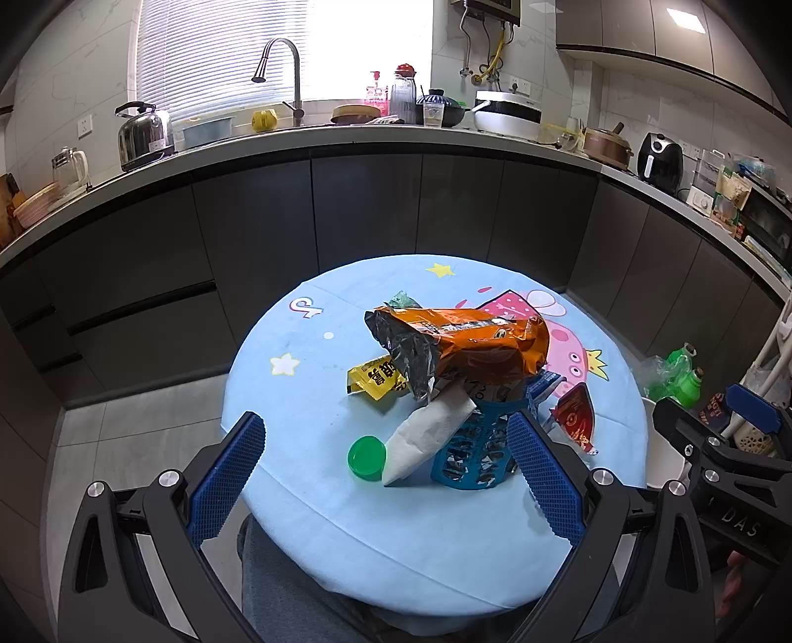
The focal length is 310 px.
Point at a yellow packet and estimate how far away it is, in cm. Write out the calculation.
Location: (376, 379)
Opposite edges: (367, 362), (380, 398)
Apparent size = √((380 - 367)² + (398 - 362)²) = 38 px
Actual size ≈ 4.1 cm
Depth = focal length · actual size / apparent size = 310 · 4.1 / 38 = 33.4 cm
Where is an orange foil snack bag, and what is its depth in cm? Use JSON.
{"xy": [475, 346], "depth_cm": 18.6}
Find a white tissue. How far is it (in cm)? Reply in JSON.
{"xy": [426, 440], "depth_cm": 22.6}
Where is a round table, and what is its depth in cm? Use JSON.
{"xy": [317, 495], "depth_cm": 23.7}
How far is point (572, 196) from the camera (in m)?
1.142
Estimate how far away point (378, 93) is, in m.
1.027
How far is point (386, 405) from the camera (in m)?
0.320
